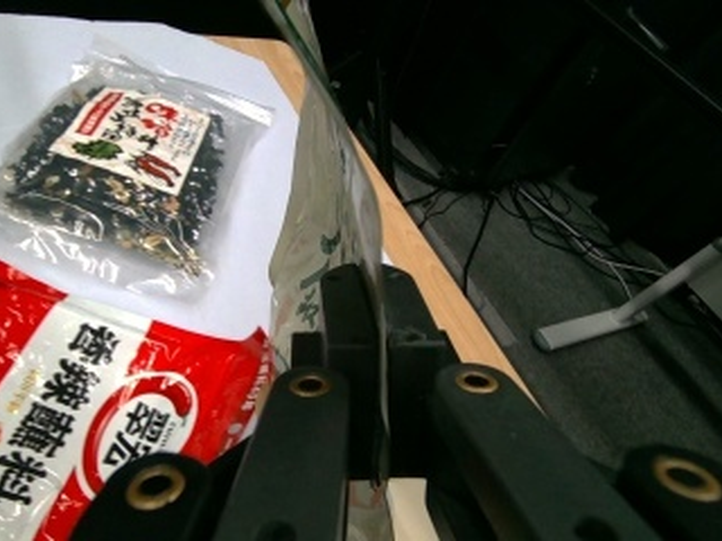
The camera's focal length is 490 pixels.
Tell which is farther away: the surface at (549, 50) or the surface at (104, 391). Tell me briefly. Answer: The surface at (549, 50) lies farther out.
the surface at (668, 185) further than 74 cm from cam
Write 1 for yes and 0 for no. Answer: 1
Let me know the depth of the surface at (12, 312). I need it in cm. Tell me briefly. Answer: It's 28.1 cm away.
